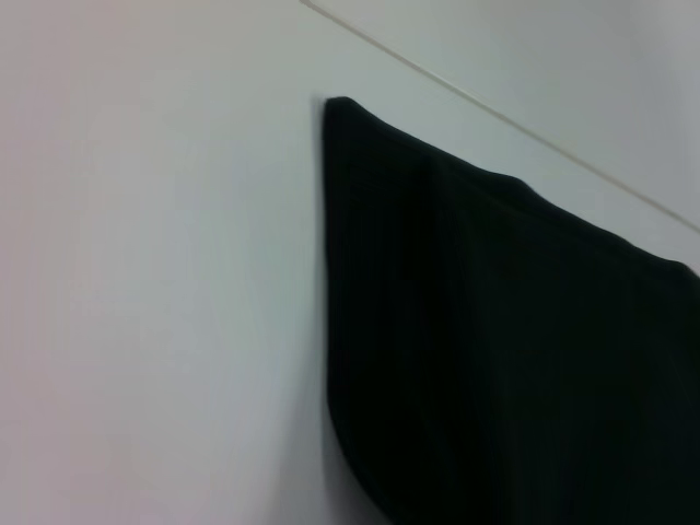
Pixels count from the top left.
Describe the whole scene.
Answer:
A dark, nearly black item that looks like fabric lies against a smooth, pale surface, filling much of the lower right. A thin line runs diagonally across the pale surface near the top right. The image is soft and shows little other detail.
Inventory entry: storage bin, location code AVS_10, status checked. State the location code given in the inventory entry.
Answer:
The location code is AVS_10.
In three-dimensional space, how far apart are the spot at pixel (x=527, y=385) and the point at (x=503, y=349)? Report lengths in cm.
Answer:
1.9 cm
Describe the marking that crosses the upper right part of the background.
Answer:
A thin, straight diagonal line.
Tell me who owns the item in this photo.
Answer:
Can't tell from the photo.
